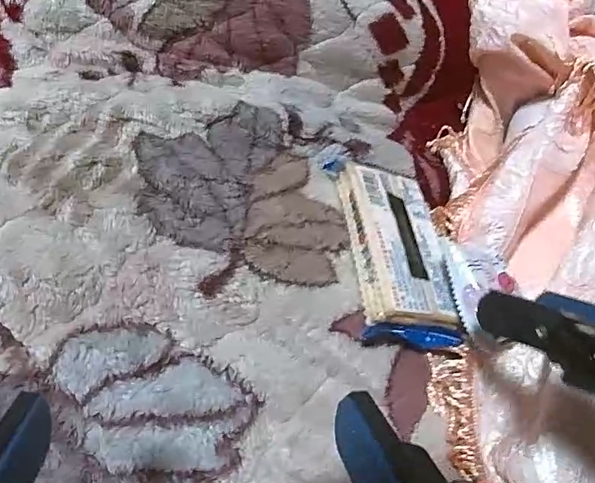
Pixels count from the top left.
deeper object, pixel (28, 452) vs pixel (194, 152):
pixel (194, 152)
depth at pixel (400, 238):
0.251 meters
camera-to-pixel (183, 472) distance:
0.154 meters
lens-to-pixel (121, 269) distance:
0.196 meters
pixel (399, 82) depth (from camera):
0.367 meters
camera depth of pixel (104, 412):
0.159 meters
